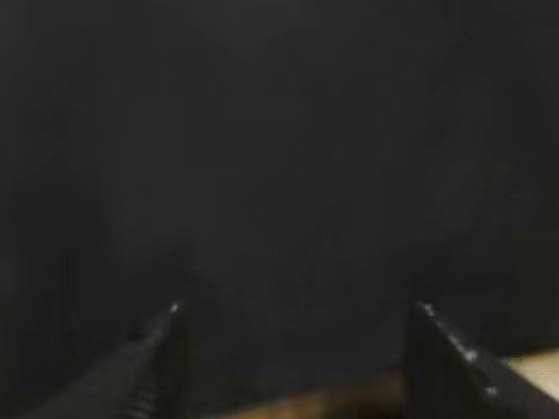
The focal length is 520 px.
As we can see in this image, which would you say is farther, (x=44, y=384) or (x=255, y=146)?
(x=255, y=146)

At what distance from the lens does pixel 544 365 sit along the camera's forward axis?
1.192 feet

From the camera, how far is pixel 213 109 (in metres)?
0.411

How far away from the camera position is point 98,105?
0.407 metres

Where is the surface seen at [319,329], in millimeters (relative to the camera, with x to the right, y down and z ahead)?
(28, 83, 364)

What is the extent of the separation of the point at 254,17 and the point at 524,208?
26.4 cm

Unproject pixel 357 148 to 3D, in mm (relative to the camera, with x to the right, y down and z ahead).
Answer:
(61, -48, 407)

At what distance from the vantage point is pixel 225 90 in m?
0.417

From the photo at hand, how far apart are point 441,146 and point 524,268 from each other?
10.9 centimetres

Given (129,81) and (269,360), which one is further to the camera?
(129,81)

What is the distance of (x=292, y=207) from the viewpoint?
390 millimetres

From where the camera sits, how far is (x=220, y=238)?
38.1 cm

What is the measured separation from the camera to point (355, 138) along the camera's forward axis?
0.410 metres

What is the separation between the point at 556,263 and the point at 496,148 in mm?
97

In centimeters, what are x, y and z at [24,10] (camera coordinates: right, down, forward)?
(-20.7, -16.2, 42.8)

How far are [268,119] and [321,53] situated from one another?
7.6cm

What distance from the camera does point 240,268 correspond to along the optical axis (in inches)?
14.75

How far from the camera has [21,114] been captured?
15.81 inches

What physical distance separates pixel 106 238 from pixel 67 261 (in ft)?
0.097

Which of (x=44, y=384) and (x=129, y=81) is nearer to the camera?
(x=44, y=384)

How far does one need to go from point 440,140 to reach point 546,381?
0.188 meters
